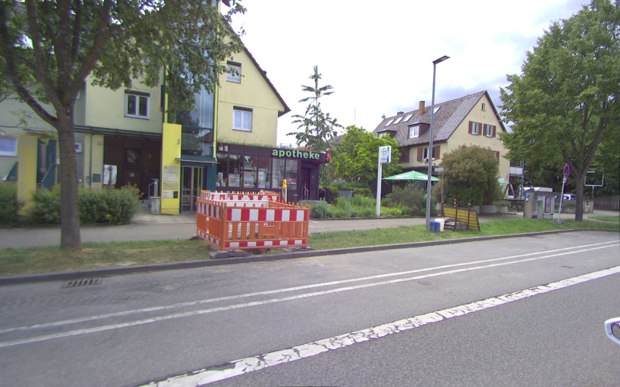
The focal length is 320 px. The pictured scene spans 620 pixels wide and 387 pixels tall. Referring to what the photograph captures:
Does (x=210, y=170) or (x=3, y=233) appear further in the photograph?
(x=210, y=170)

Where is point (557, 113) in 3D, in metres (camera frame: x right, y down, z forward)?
(12.66, -4.10, 16.41)

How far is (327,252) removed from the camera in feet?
25.4

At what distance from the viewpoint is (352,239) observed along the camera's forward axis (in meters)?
9.29

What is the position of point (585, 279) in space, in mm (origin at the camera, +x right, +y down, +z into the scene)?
(5107, 1507, 5947)

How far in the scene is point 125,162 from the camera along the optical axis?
1654 centimetres

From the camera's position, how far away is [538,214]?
18.3 meters

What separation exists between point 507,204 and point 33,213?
3104 cm

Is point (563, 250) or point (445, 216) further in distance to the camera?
point (445, 216)

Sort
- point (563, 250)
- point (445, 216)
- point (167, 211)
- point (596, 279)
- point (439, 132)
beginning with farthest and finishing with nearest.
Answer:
point (439, 132), point (167, 211), point (445, 216), point (563, 250), point (596, 279)

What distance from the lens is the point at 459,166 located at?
19216mm

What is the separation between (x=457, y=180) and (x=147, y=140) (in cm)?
1952

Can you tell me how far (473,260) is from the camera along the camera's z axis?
737 cm

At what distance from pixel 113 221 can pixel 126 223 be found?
476mm

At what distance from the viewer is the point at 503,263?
706 centimetres

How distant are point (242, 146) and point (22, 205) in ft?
32.8

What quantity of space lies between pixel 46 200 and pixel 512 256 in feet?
42.0

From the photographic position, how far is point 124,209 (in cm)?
1016

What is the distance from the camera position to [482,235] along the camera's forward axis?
1127 centimetres

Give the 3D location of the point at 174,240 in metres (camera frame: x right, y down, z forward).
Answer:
(-3.39, 1.05, 7.81)

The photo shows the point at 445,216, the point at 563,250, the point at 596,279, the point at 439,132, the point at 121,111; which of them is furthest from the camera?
the point at 439,132

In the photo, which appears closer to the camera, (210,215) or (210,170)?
(210,215)

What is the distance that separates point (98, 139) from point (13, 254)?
12320mm
